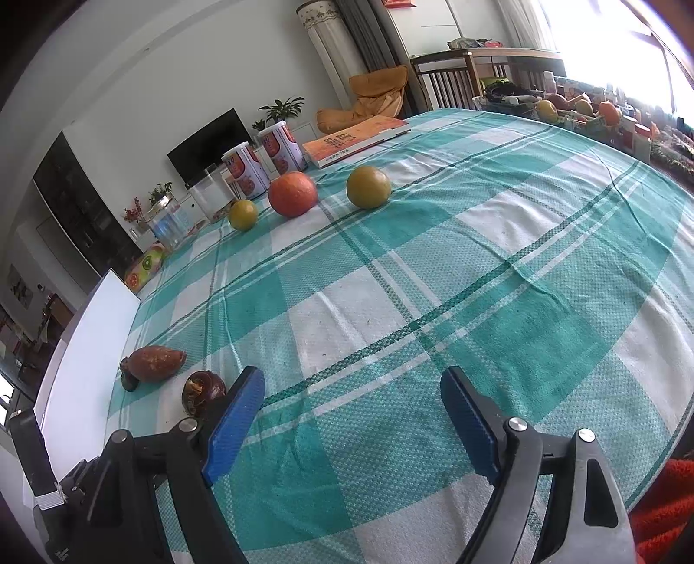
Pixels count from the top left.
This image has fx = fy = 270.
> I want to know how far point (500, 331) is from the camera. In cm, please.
13.8
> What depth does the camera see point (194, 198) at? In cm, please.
48.9
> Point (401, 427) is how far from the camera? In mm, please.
126
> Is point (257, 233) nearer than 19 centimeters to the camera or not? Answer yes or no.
no
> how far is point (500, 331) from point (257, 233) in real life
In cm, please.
33.9
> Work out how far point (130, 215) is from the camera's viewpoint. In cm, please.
215.9
